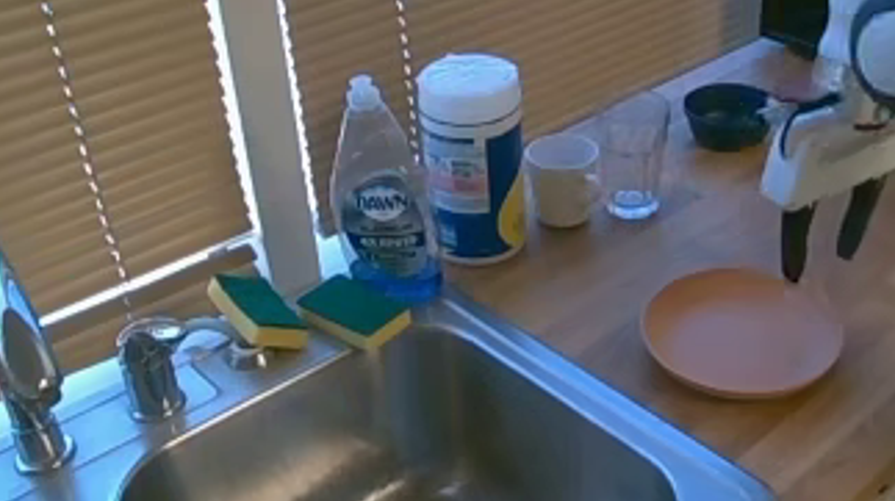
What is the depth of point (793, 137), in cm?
95.3
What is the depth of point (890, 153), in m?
1.051
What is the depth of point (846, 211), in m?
1.095
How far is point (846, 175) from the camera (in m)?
1.013
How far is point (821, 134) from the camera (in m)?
0.956
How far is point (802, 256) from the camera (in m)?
1.037
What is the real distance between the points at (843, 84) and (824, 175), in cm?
8.4
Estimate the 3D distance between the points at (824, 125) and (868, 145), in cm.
8.3
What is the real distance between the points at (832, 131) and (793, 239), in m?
0.118
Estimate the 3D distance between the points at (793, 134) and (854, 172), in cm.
10.3
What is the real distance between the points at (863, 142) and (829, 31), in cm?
11.3
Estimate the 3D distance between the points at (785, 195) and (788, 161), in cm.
3.0
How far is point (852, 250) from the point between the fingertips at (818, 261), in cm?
4.1
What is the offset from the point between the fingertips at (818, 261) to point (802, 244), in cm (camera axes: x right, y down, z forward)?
-2.9, -1.9, -5.7
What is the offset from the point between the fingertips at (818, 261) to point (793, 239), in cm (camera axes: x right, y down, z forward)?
-3.6, -2.4, -5.5
